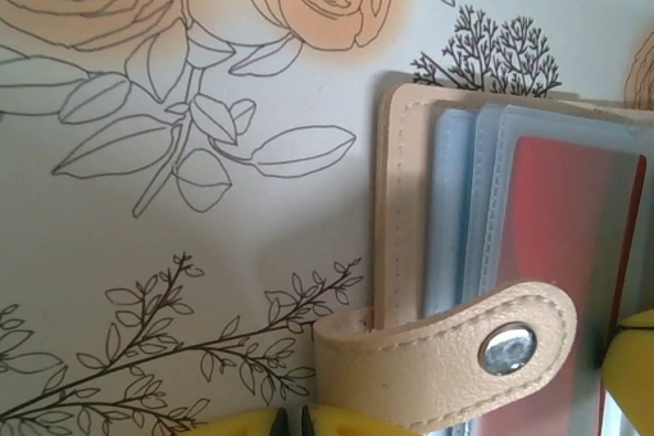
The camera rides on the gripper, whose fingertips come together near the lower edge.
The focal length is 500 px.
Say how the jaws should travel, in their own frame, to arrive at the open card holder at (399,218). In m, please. 0.020 meters to the right, 0.035 meters up, 0.018 meters forward
